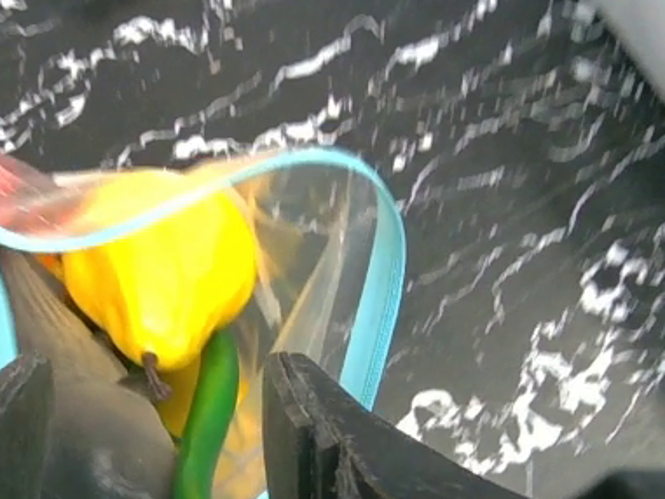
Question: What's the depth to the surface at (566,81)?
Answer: The depth of the surface at (566,81) is 500 millimeters.

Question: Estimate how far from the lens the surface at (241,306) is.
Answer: In camera coordinates, the surface at (241,306) has a depth of 283 millimeters.

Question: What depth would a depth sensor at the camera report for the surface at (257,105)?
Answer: The image puts the surface at (257,105) at a depth of 492 millimeters.

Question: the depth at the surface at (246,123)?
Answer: Relative to the camera, the surface at (246,123) sits at a depth of 487 millimeters.

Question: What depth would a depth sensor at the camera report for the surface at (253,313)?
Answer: The estimated depth of the surface at (253,313) from the camera is 279 millimeters.

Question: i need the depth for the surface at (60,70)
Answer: The image puts the surface at (60,70) at a depth of 503 millimeters.

